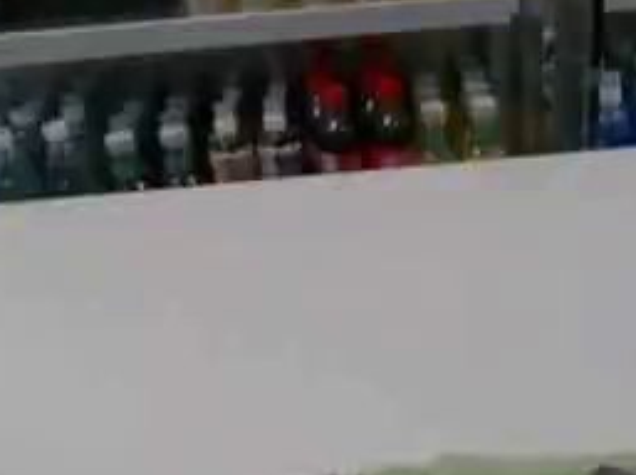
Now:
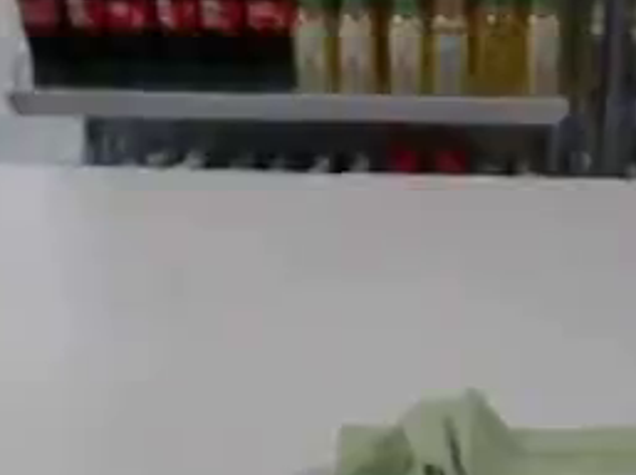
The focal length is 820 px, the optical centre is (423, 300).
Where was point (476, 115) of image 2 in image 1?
[409, 20]
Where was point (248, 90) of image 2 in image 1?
[121, 17]
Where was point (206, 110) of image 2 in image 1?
[73, 49]
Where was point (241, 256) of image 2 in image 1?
[111, 405]
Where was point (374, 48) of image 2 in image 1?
out of view
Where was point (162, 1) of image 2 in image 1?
out of view
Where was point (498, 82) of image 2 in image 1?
out of view
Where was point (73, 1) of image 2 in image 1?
out of view
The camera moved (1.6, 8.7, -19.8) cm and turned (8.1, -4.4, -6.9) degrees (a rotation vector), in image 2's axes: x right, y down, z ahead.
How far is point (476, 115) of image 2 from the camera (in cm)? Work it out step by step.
Match in image 1: (409, 20)
Lens distortion: small
Without the rotation = (409, 20) rotated by (-8.1, 4.4, 6.9) degrees = (497, 147)
Disparity in y = 147 − 115 = 32 px
Pixels from centre = 147 − 300 = -153 px
Depth = (focal length × move down − pixels from centre × move ahead) ÷ disparity = (820 × 8.7 − (-153) × (-19.8)) ÷ 32 = (7134 − 3029.4) ÷ 32 = 4104.6 ÷ 32 = 128.3 cm
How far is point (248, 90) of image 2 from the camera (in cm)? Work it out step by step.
Match in image 1: (121, 17)
Lens distortion: small
Without the rotation = (121, 17) rotated by (-8.1, 4.4, 6.9) degrees = (228, 118)
Disparity in y = 118 − 90 = 28 px
Pixels from centre = 118 − 300 = -182 px
Depth = (focal length × move down − pixels from centre × move ahead) ÷ disparity = (820 × 8.7 − (-182) × (-19.8)) ÷ 28 = (7134 − 3603.6) ÷ 28 = 3530.4 ÷ 28 = 126.1 cm
